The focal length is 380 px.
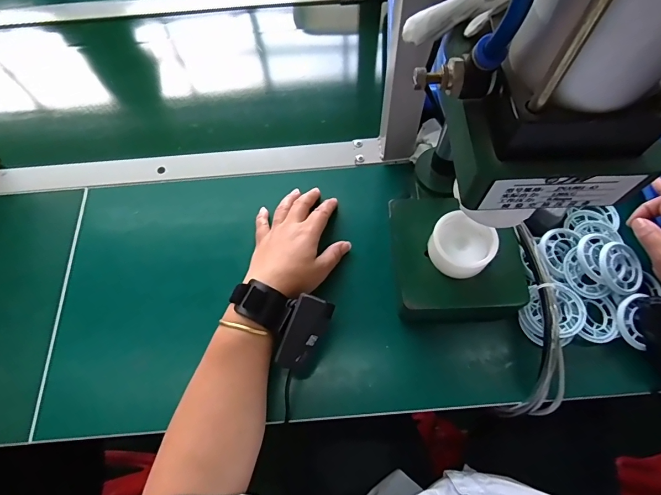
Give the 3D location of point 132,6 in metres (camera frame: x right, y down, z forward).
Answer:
(-0.357, -0.434, 0.694)

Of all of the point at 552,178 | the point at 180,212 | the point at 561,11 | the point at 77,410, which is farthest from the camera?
the point at 180,212

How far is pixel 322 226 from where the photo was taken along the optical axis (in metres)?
0.418

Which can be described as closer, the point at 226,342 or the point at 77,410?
the point at 226,342

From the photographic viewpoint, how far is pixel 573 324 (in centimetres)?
38.6

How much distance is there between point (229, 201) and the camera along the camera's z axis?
47.8 cm

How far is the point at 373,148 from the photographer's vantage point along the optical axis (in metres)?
0.505

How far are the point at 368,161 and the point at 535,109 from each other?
13.09 inches

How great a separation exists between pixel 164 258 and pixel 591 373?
0.486 m

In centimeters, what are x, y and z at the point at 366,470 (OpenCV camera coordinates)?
(4.6, 28.5, 47.5)

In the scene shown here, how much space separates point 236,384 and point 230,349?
0.030 meters

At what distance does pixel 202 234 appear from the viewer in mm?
466

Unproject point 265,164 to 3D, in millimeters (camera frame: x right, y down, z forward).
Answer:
(-85, -108, 496)

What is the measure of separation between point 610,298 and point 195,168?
0.515m

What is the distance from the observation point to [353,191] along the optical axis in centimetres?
48.5

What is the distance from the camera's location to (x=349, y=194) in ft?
1.584

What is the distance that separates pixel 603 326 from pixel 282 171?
408 millimetres

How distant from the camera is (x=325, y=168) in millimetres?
494

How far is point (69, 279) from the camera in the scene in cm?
43.9

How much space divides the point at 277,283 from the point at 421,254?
151mm

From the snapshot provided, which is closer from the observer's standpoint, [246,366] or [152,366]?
[246,366]

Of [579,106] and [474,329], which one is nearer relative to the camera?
[579,106]

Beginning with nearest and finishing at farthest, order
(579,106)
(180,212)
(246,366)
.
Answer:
(579,106)
(246,366)
(180,212)
